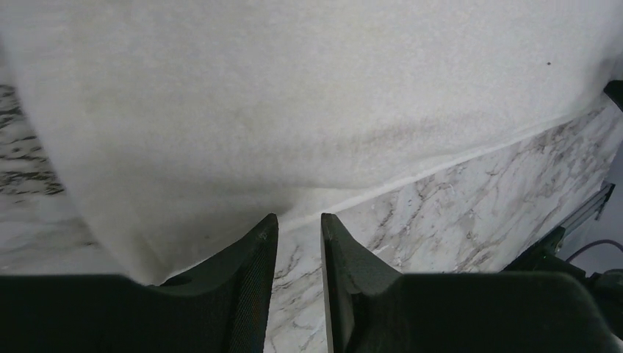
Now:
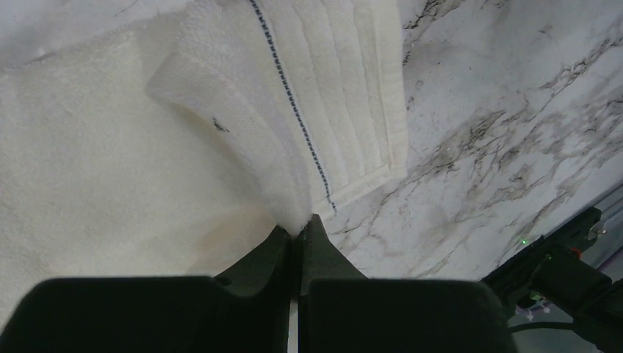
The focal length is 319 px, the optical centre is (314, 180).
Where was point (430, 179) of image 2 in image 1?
[533, 154]
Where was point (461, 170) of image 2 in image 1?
[544, 155]
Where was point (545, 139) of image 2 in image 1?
[572, 154]
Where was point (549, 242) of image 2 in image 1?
[541, 246]
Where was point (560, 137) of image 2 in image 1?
[576, 156]
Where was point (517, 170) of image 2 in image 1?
[556, 172]
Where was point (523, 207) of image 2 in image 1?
[545, 206]
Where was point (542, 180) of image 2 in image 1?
[558, 188]
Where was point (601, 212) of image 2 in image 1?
[565, 229]
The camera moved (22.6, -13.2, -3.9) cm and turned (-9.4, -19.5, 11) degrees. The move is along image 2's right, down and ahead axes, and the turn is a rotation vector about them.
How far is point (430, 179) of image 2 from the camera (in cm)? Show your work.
In image 1: (533, 154)
Lens distortion: small
With the camera's turn undone = (533, 154) rotated by (9.4, 19.5, -11) degrees = (750, 3)
Parallax in x = 750 − 430 = 320 px
Pixels from centre = 750 − 314 = 436 px
Depth = (focal length × move right − pixels from centre × move ahead) ÷ parallax = (319 × 22.6 − 436 × (-3.9)) ÷ 320 = (7209.4 − (-1700.4)) ÷ 320 = 8909.8 ÷ 320 = 27.8 cm
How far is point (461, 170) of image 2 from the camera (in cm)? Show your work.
In image 1: (544, 155)
Lens distortion: small
With the camera's turn undone = (544, 155) rotated by (9.4, 19.5, -11) degrees = (773, -2)
Parallax in x = 773 − 461 = 312 px
Pixels from centre = 773 − 314 = 459 px
Depth = (focal length × move right − pixels from centre × move ahead) ÷ parallax = (319 × 22.6 − 459 × (-3.9)) ÷ 312 = (7209.4 − (-1790.1)) ÷ 312 = 8999.5 ÷ 312 = 28.8 cm
